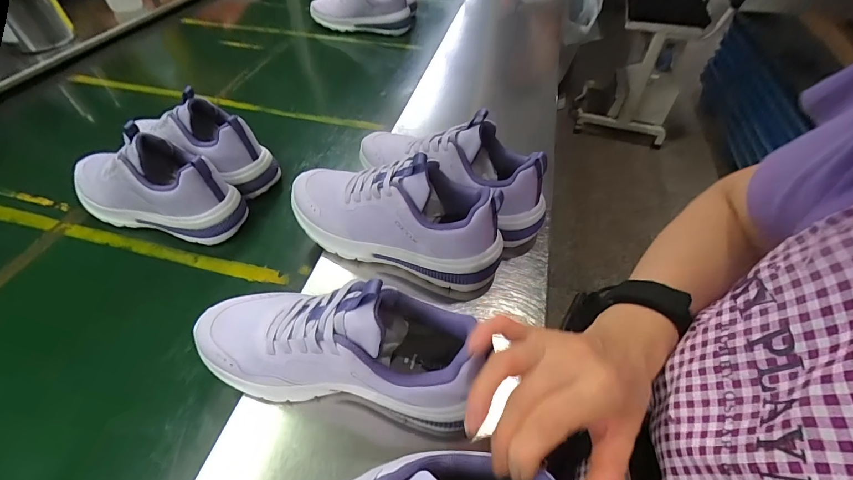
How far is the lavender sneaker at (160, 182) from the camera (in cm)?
50.0
